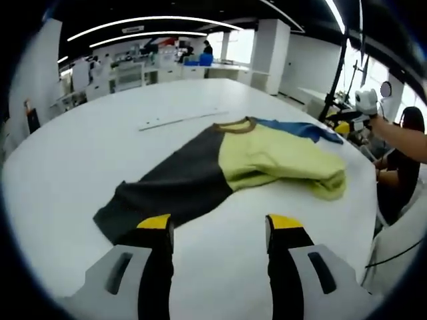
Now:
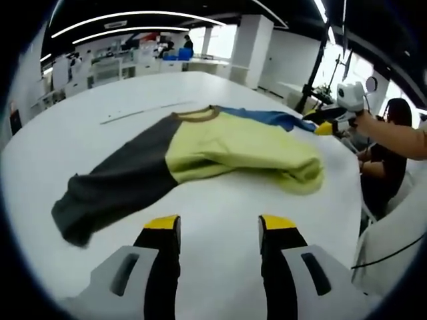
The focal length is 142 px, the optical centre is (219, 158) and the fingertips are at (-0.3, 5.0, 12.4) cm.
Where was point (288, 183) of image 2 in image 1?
[319, 191]
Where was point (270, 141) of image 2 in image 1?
[302, 152]
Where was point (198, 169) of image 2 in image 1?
[249, 179]
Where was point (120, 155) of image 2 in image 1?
[170, 164]
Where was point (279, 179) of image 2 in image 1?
[313, 187]
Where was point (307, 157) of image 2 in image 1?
[335, 169]
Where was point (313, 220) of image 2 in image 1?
[336, 224]
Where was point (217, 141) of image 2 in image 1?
[264, 154]
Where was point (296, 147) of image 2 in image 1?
[326, 160]
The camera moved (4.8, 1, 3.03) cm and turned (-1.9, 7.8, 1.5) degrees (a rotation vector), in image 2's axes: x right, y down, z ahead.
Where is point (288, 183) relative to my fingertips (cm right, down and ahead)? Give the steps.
Match in image 1: (319, 191)
Lens distortion: too large to triangulate
Estimated depth ≈ 21.3 cm
Right of the camera ≈ 11.5 cm
Down from the camera ≈ 4.2 cm
From the fingertips = (right, down, depth) − fingertips = (11.5, 4.2, 21.3) − (-0.3, 5.0, 12.4) = (11.8, -0.8, 8.9) cm
If I closed now, would that point be between the fingertips? no
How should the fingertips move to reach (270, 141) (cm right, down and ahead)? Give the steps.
Match in image 1: (302, 152)
Lens distortion: too large to triangulate
Estimated depth ≈ 24.2 cm
Right of the camera ≈ 9.2 cm
Down from the camera ≈ -3.1 cm
From the fingertips = (right, down, depth) − fingertips = (9.2, -3.1, 24.2) − (-0.3, 5.0, 12.4) = (9.5, -8.1, 11.8) cm
If I closed now, would that point be between the fingertips? no
